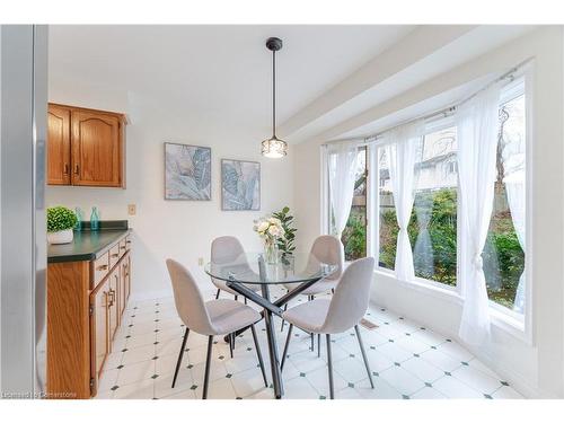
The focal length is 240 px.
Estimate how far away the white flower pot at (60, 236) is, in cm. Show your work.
Opposite edges: (47, 238), (73, 235)
True size ~ 18.6 cm
Apparent size = sqrt((73 - 47)**2 + (238 - 235)**2) = 26 px
Depth = focal length * true size / apparent size = 240 * 18.6 / 26 = 171.7 cm
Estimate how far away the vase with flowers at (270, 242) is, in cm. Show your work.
Opposite edges: (261, 218), (277, 262)
True size ~ 39.6 cm
Apparent size = sqrt((277 - 261)**2 + (262 - 218)**2) = 47 px
Depth = focal length * true size / apparent size = 240 * 39.6 / 47 = 202.2 cm
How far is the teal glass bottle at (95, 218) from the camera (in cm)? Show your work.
Opposite edges: (94, 206), (94, 231)
True size ~ 27.9 cm
Apparent size = 231 - 206 = 25 px
Depth = focal length * true size / apparent size = 240 * 27.9 / 25 = 267.8 cm
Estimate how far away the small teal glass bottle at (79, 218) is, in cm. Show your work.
Opposite edges: (79, 207), (79, 231)
True size ~ 26.6 cm
Apparent size = 231 - 207 = 24 px
Depth = focal length * true size / apparent size = 240 * 26.6 / 24 = 266.0 cm
